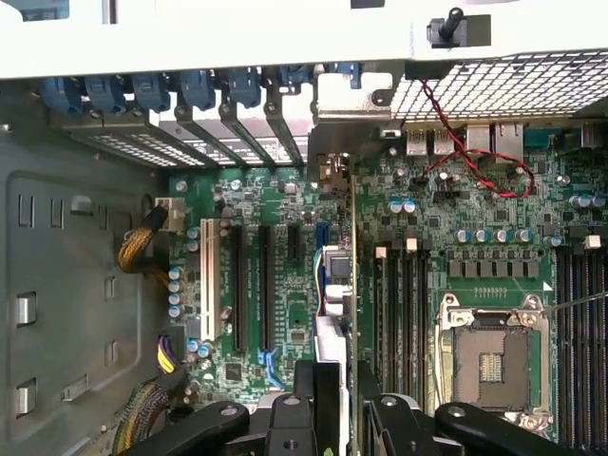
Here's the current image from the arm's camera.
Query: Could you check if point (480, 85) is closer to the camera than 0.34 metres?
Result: Yep
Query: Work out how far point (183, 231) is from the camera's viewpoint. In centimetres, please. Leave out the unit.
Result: 27.9
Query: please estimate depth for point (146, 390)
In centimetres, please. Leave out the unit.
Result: 20.6
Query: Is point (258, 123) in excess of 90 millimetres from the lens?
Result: Yep
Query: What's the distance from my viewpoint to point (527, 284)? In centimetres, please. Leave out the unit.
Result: 25.6
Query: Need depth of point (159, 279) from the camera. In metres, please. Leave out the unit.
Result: 0.276
